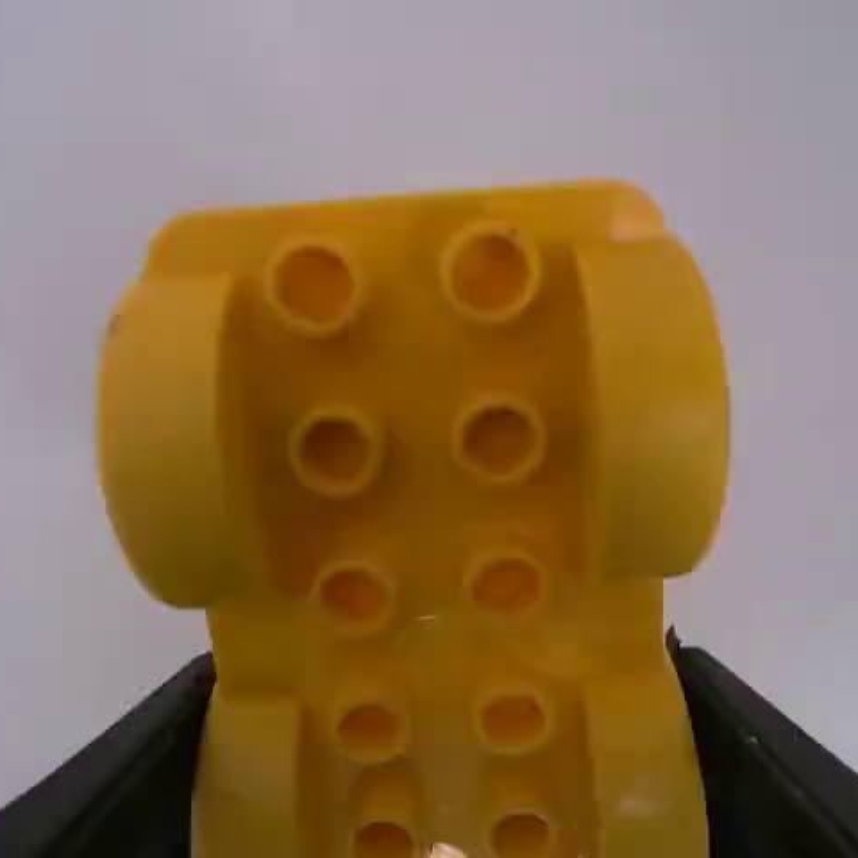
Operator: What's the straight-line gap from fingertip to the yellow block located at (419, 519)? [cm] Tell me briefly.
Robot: That's about 3.4 cm.
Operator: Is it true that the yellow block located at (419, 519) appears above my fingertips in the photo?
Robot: Yes.
